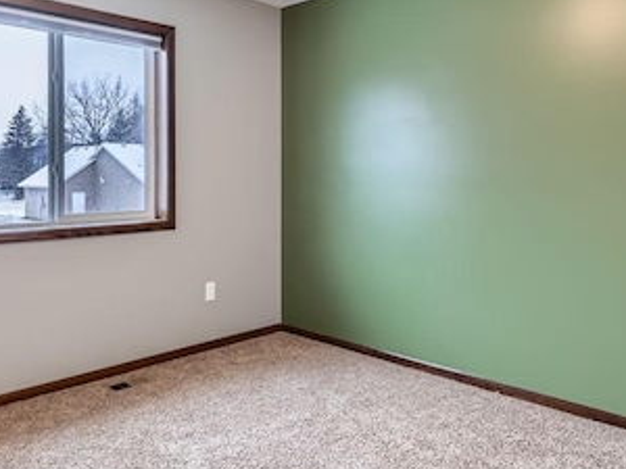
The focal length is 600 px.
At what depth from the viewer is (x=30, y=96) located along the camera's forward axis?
114 inches

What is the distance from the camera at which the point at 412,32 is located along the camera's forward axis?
3.52 metres

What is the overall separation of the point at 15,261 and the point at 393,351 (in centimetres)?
224

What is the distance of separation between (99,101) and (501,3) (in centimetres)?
223

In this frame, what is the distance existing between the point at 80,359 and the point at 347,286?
1.72 metres

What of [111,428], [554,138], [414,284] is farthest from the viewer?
[414,284]

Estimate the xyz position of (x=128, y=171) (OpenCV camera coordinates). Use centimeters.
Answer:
(-112, -38, 344)

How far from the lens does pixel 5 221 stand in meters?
2.85

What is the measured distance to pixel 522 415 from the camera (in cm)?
305

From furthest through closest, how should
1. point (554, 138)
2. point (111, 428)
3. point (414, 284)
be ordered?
point (414, 284) > point (554, 138) > point (111, 428)

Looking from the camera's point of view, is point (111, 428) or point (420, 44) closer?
point (111, 428)

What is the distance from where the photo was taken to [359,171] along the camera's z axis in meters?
3.83

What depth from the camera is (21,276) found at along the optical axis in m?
2.81

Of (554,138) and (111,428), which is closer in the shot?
(111,428)

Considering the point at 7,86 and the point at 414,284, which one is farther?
the point at 414,284

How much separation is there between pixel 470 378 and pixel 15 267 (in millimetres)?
2465

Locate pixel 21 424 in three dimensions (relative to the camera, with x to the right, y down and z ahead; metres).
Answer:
(-1.31, 0.85, 2.57)

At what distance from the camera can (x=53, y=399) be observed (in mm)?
2881

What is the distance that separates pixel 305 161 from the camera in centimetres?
411

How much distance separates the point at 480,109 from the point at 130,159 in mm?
1997

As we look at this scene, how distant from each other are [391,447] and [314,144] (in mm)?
2089

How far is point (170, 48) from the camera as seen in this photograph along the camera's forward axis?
11.2ft

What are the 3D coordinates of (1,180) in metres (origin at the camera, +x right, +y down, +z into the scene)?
(-1.59, -0.27, 2.80)
